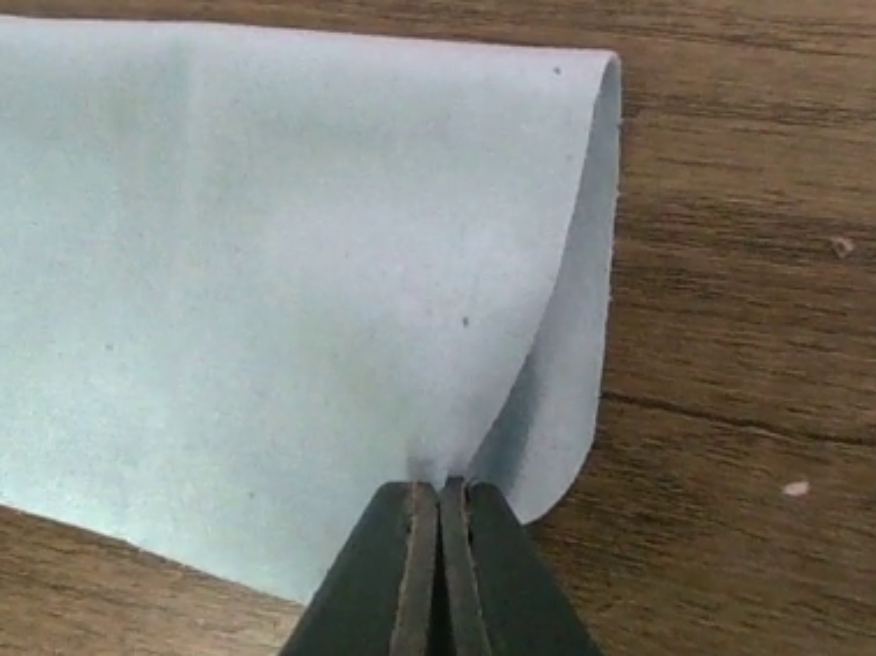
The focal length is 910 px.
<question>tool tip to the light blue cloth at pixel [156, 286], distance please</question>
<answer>4.9 cm</answer>
